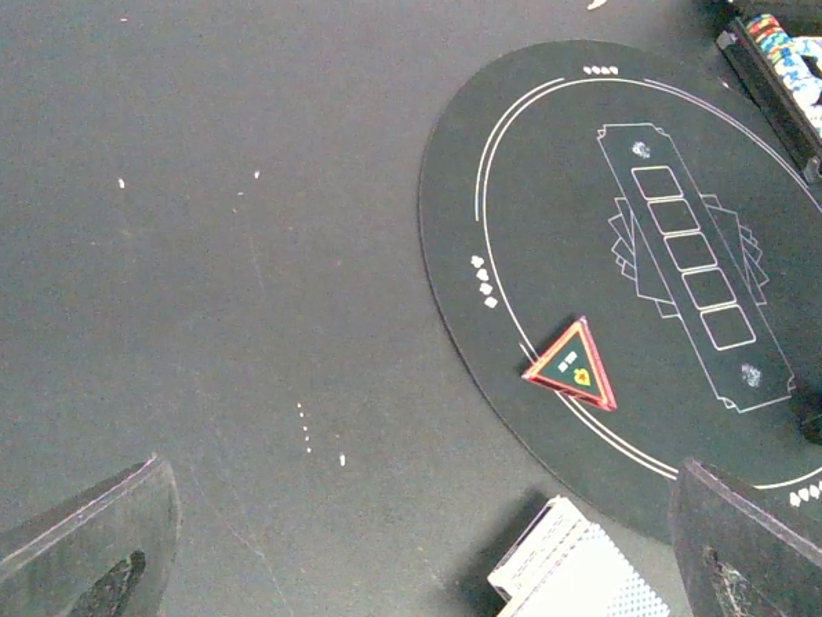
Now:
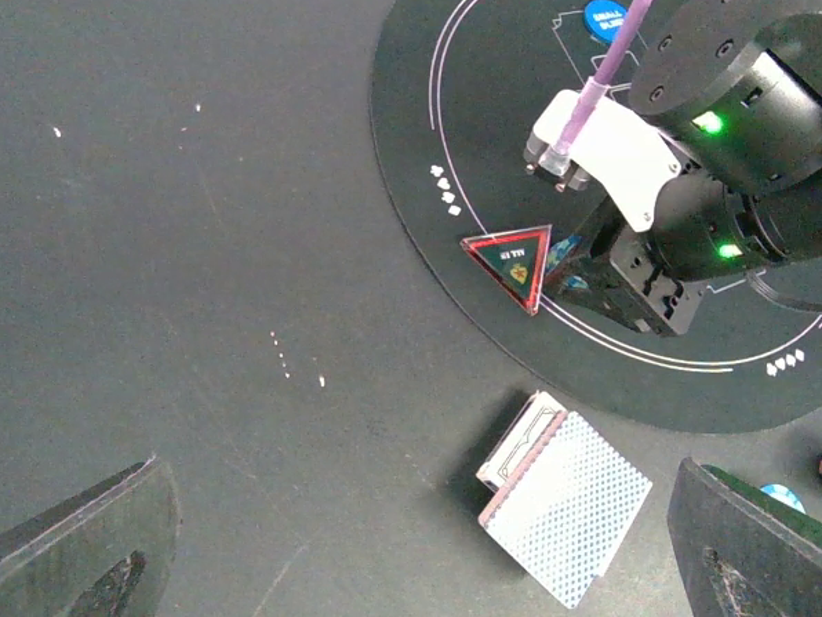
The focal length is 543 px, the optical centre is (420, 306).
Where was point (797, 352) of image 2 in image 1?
[821, 484]
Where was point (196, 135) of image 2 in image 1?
[251, 201]
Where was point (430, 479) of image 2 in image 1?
[441, 578]
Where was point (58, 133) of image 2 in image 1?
[122, 184]
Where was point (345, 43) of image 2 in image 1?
[402, 131]
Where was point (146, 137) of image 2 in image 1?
[204, 197]
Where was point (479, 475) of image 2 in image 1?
[491, 579]
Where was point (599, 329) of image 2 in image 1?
[623, 438]
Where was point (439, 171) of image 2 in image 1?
[479, 262]
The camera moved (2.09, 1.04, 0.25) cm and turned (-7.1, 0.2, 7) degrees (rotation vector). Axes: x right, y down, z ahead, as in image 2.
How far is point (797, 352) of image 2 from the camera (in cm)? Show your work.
Match in image 1: (821, 484)
Lens distortion: small
Corrected for the turn = (821, 484) rotated by (7.1, -0.2, -7) degrees = (822, 364)
Shift in x = 822 - 797 = 25 px
Pixels from centre = 822 - 420 = 402 px
Depth = (focal length * move right - pixels from centre * move ahead) / shift = (543 * 2.09 - 402 * 0.25) / 25 = (1134.87 - 100.5) / 25 = 1034.37 / 25 = 41.4 cm
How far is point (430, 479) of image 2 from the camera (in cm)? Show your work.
Match in image 1: (441, 578)
Lens distortion: small
Corrected for the turn = (441, 578) rotated by (7.1, -0.2, -7) degrees = (465, 494)
Shift in x = 465 - 430 = 35 px
Pixels from centre = 465 - 420 = 45 px
Depth = (focal length * move right - pixels from centre * move ahead) / shift = (543 * 2.09 - 45 * 0.25) / 35 = (1134.87 - 11.25) / 35 = 1123.62 / 35 = 32.1 cm
